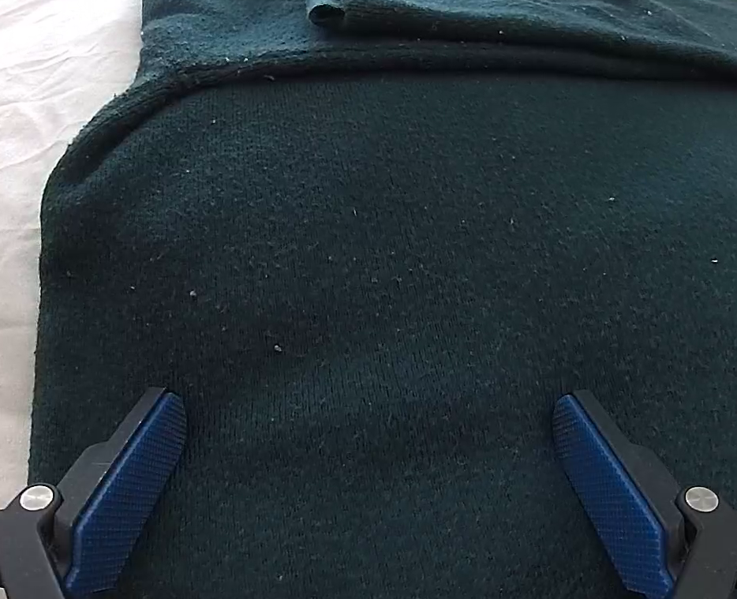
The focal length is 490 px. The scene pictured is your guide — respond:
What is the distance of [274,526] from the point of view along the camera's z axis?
0.095 m

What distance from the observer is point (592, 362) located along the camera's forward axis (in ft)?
0.372

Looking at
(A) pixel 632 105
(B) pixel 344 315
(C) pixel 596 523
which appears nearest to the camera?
(C) pixel 596 523

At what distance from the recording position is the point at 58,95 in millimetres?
184

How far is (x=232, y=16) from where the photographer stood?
19.4 centimetres

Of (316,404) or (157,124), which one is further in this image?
(157,124)

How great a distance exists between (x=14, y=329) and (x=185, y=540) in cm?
8.5

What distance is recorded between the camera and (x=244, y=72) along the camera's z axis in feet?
0.541

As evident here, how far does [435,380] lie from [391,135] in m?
0.084

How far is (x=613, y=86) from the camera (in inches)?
6.83

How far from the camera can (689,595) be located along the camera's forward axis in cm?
4.7

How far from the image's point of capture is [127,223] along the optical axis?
0.131 metres

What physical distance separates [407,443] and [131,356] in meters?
0.072

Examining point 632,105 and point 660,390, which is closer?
point 660,390

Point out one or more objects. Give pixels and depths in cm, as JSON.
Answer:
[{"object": "dark green knit sweater", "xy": [462, 229], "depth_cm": 13.3}]

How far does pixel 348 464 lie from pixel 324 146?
0.097m

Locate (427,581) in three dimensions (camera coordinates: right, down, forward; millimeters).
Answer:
(12, 59, 88)

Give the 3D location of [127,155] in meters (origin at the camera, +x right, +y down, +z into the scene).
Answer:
(-0.081, -0.048, 0.144)
